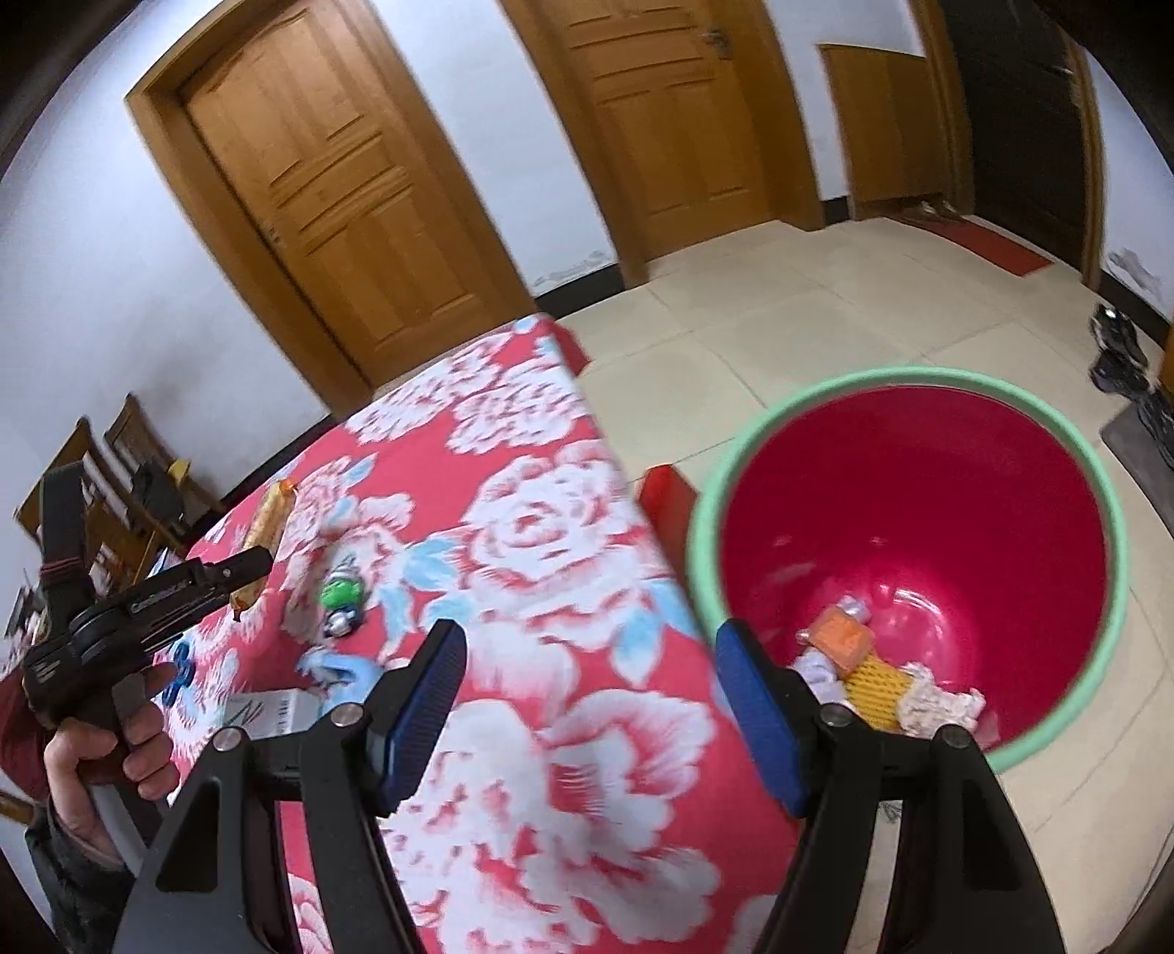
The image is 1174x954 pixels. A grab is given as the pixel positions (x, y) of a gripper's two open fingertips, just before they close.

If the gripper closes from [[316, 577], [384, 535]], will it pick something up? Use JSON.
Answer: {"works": false, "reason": "misses"}

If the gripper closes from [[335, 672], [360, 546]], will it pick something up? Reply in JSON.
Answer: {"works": false, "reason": "blocked"}

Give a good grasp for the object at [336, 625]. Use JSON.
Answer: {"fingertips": [[322, 608], [380, 602]]}

